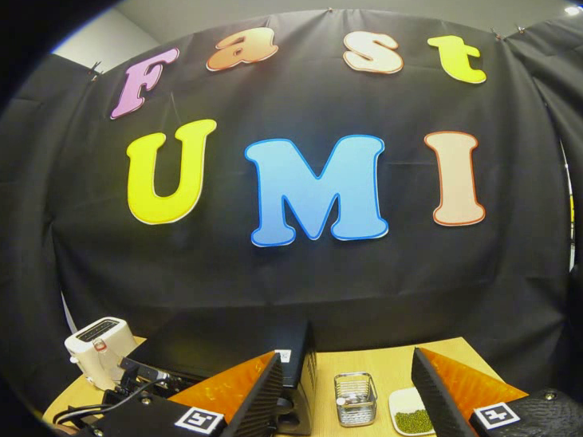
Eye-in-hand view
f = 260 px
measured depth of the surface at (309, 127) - 0.613 m.
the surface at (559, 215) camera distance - 0.434 m.
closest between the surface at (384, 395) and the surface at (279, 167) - The surface at (384, 395).
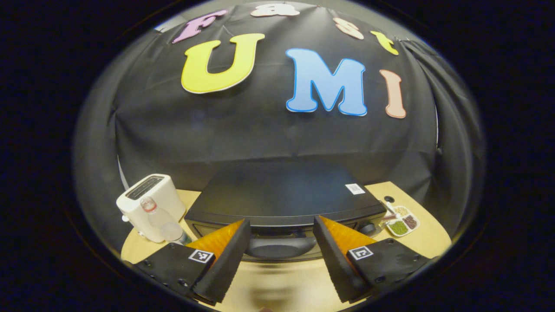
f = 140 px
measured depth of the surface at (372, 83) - 0.427 m.
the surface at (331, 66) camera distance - 0.402 m.
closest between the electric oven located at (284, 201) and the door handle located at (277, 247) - The door handle.
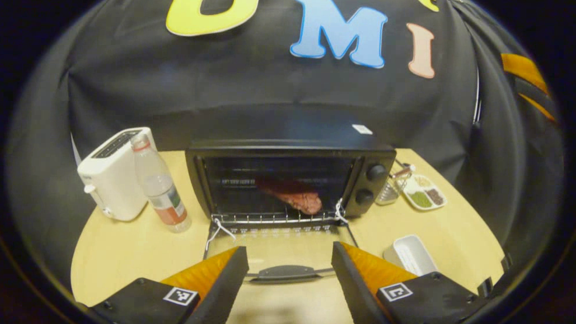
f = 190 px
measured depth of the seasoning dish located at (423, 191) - 0.453 m.
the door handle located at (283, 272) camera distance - 0.246 m.
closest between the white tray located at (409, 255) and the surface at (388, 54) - The white tray located at (409, 255).
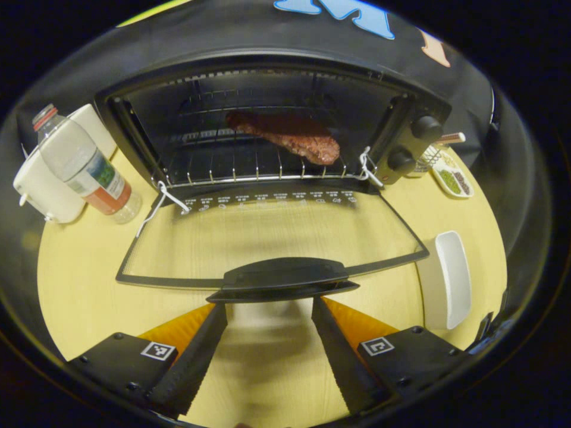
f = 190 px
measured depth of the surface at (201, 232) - 0.202 m.
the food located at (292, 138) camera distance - 0.182 m.
